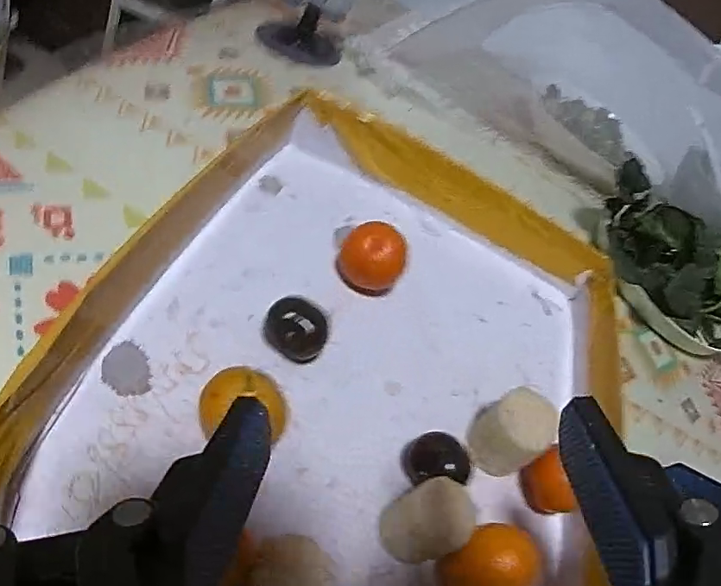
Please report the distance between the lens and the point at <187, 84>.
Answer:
It's about 33.8 centimeters away.
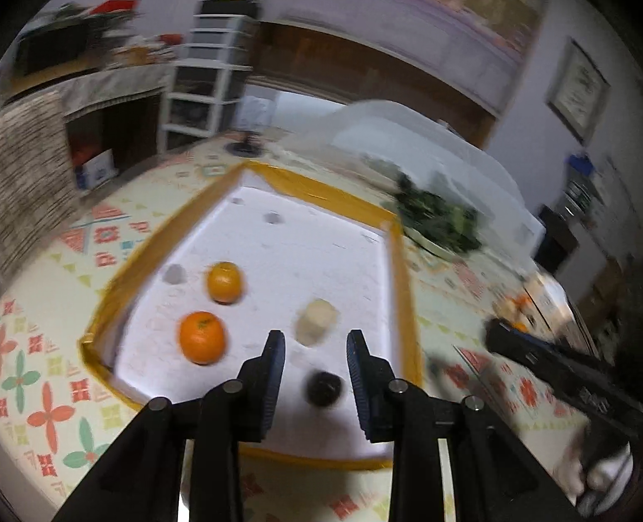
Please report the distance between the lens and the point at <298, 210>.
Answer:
It's about 34.1 centimeters away.
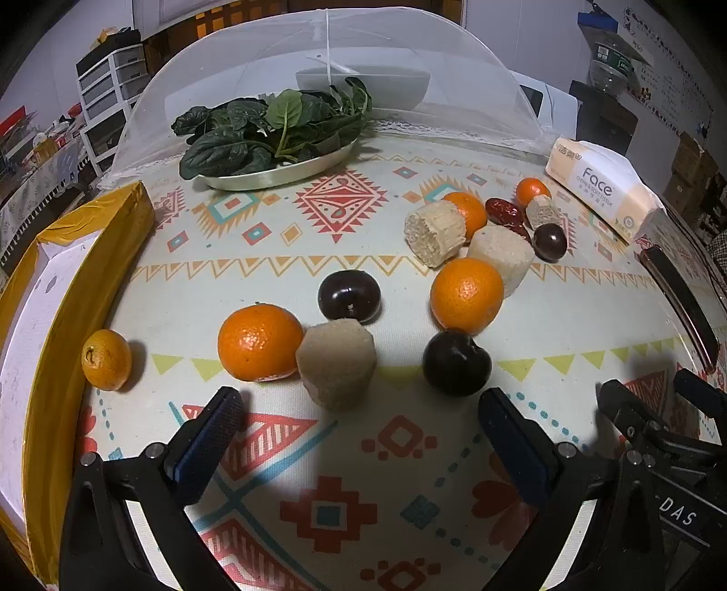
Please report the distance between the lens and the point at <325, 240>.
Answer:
It's about 17.3 centimeters away.
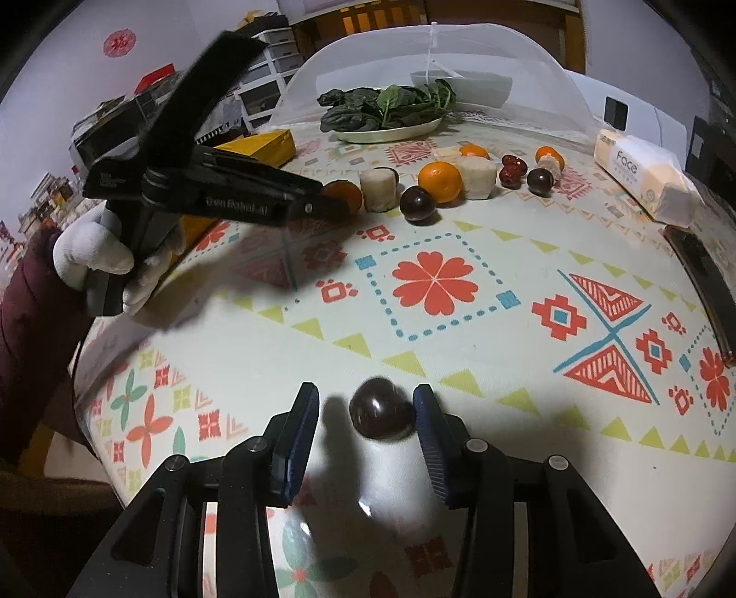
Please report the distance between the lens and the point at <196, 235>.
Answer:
It's about 26.1 centimeters away.
